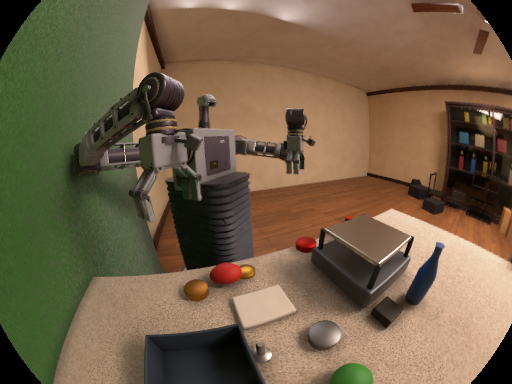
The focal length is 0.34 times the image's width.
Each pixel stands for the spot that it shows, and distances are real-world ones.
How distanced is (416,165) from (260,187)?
4.736 meters

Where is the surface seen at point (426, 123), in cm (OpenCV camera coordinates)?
(480.9, -193.2, 290.9)

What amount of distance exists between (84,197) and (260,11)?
9.252 ft

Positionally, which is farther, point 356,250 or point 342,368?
point 356,250

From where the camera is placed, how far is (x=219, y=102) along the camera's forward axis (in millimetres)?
3299

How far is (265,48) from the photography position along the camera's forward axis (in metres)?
2.603

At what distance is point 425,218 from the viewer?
195.7cm

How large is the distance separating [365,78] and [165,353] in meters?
5.822

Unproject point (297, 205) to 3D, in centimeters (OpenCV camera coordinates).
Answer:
(74.5, 24.2, 304.6)

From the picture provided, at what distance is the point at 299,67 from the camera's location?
348.1cm

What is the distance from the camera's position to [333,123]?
4402 mm

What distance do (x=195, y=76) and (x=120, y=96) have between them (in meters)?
2.992

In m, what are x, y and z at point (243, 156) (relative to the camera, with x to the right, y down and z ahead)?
(-0.277, -0.787, 3.787)

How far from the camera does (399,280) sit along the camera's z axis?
0.340 meters

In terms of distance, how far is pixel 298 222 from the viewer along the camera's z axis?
2.396 metres

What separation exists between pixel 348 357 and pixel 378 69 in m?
5.028

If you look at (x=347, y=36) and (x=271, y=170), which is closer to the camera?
(x=347, y=36)

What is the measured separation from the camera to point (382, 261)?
0.933 feet

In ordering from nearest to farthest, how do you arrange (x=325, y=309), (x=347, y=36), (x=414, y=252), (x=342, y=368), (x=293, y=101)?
1. (x=342, y=368)
2. (x=325, y=309)
3. (x=414, y=252)
4. (x=347, y=36)
5. (x=293, y=101)

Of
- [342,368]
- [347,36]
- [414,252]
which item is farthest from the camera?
[347,36]

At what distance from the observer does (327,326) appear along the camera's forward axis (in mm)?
257

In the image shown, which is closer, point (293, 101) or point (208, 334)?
point (208, 334)

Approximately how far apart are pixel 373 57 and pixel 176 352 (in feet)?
15.068
